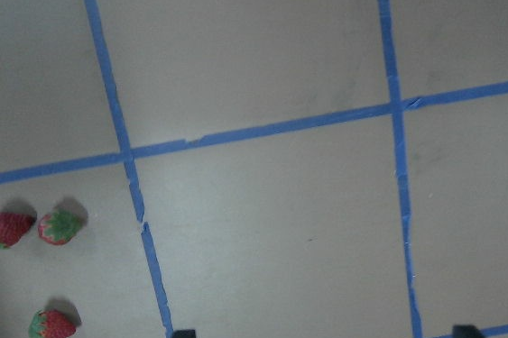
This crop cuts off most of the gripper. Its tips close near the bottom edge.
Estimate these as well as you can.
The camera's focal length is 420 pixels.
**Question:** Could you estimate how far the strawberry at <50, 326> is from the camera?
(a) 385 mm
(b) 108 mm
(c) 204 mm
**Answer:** (a) 385 mm

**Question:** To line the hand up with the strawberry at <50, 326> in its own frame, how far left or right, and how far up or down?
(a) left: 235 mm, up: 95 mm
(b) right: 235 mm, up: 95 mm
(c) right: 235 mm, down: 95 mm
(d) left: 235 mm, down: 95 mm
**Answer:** (d) left: 235 mm, down: 95 mm

